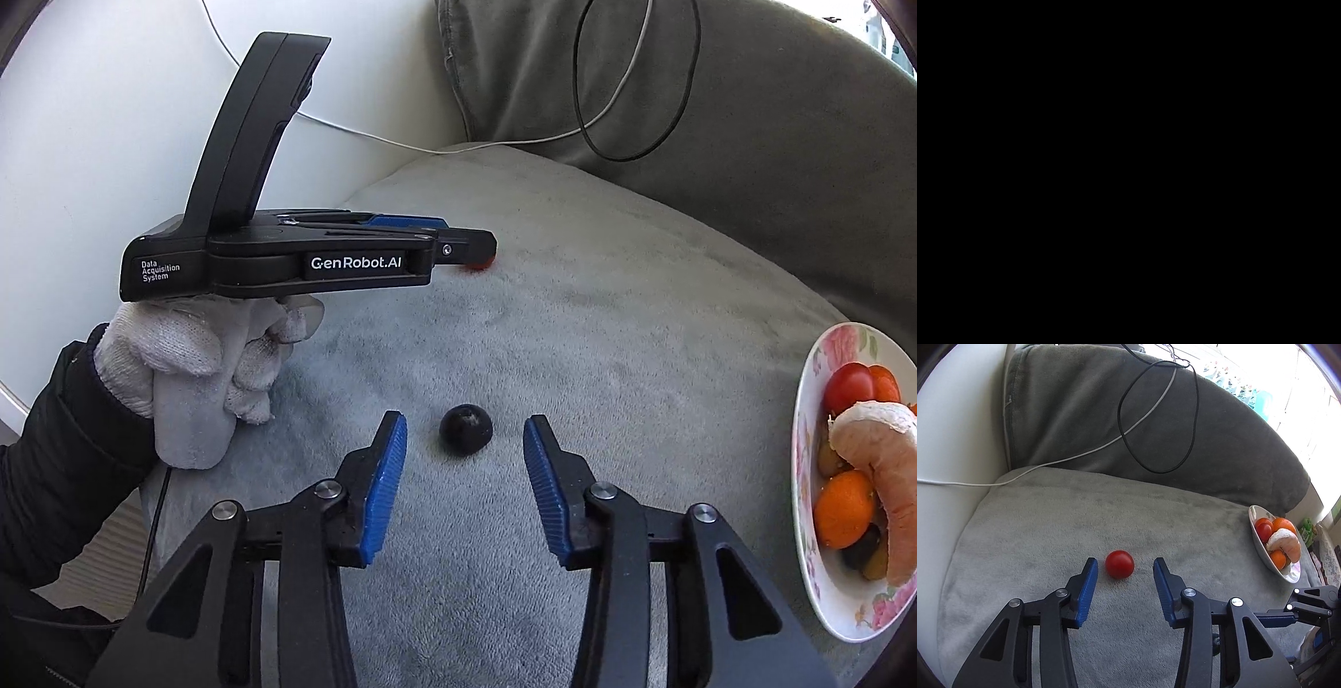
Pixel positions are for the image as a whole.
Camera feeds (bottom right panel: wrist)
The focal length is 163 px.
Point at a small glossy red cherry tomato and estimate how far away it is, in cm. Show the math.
Pixel: (1120, 564)
Edge pixels: (1104, 564), (1134, 564)
Size in the image = 1134 - 1104 = 30 px
True size ≈ 2.5 cm
Distance from the camera = focal length × true size / size in the image = 163 × 2.5 / 30 = 13.6 cm
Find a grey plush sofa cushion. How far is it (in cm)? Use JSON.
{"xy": [1065, 513], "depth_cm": 17.2}
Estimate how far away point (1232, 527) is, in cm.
23.2
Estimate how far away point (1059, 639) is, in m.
0.047
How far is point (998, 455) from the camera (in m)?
0.179
